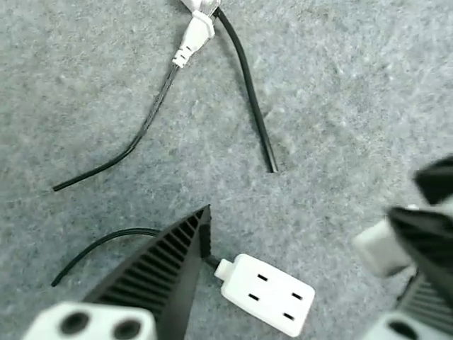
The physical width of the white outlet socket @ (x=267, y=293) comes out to three centimetres.
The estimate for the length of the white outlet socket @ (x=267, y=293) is six centimetres.
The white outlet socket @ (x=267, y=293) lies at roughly eighteen centimetres from the camera.
